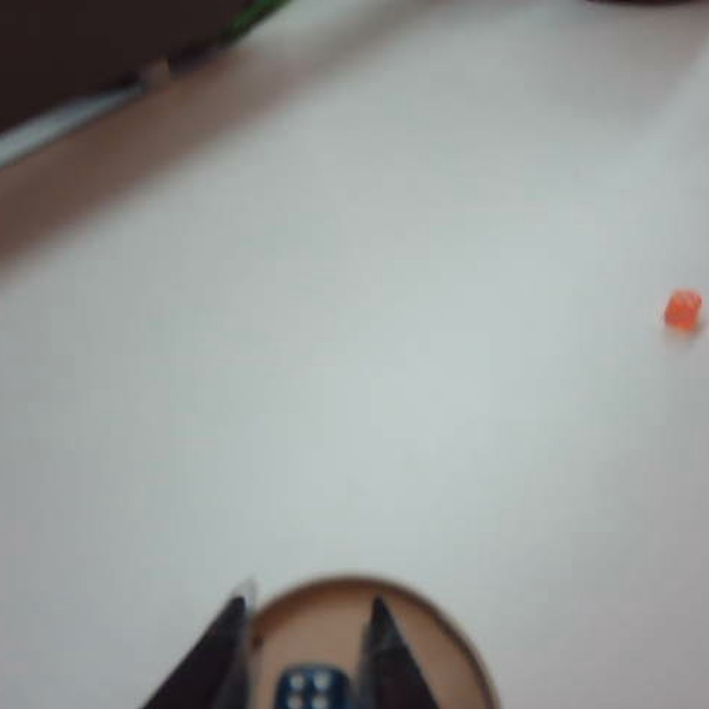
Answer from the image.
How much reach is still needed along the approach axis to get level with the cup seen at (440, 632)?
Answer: About 1.6 centimeters.
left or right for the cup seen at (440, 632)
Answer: Right.
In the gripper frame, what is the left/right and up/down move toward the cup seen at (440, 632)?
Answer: Right: 2.1 centimeters, down: 2.1 centimeters.
